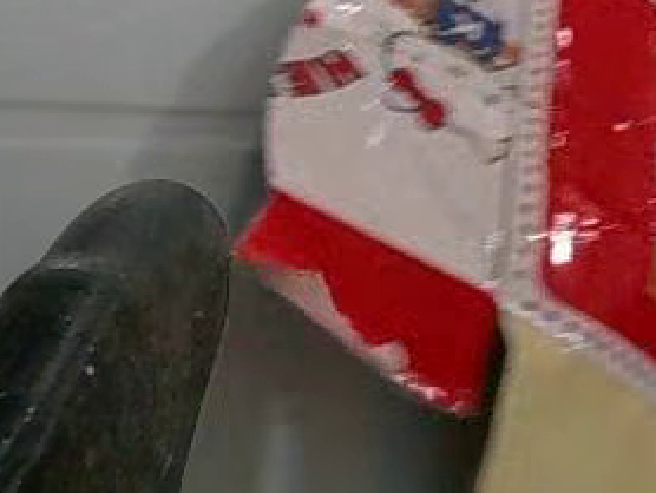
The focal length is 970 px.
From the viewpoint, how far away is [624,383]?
5.29 inches

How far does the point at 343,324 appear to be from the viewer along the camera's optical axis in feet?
0.371

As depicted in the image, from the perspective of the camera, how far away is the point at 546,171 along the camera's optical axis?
5.55 inches

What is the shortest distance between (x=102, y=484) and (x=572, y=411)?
0.246 ft

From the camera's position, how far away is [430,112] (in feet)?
0.438

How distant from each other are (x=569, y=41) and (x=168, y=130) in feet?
0.230

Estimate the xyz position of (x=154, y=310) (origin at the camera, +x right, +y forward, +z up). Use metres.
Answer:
(-0.014, 0.080, -0.005)

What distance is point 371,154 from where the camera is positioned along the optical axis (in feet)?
0.409

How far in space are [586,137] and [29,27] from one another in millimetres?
83

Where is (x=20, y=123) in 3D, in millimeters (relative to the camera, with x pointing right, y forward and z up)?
(-36, 118, 15)

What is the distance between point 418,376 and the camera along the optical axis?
11.6 cm

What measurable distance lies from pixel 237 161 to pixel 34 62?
28 mm

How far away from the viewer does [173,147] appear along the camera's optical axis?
0.415 ft

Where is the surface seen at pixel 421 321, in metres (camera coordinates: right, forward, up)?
(0.012, 0.119, -0.009)

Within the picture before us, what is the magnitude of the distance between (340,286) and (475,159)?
3.3cm

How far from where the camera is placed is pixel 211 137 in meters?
0.130

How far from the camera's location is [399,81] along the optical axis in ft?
0.438

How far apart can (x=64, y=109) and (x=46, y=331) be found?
54 mm
